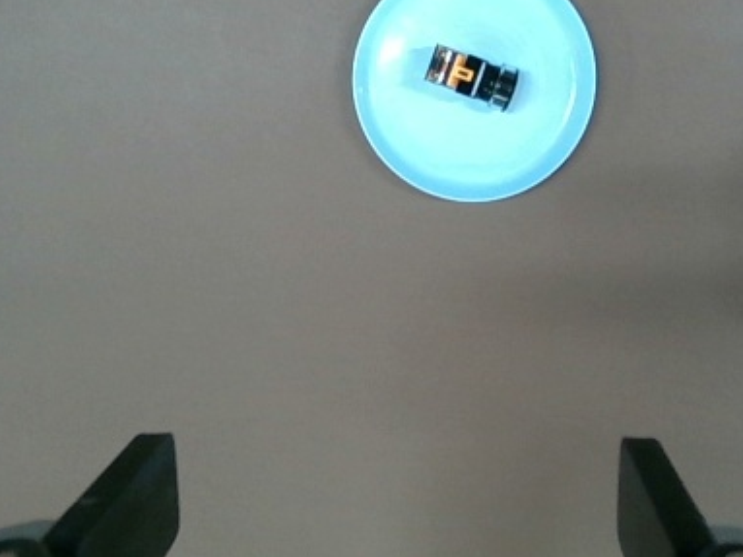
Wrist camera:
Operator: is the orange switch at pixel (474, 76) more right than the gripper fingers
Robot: Yes.
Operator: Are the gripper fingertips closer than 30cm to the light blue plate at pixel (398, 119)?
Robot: No.
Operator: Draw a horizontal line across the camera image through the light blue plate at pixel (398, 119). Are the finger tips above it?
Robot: No.
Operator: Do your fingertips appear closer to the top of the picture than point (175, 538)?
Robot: Yes.
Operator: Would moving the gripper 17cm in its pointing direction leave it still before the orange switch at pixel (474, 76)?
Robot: Yes.
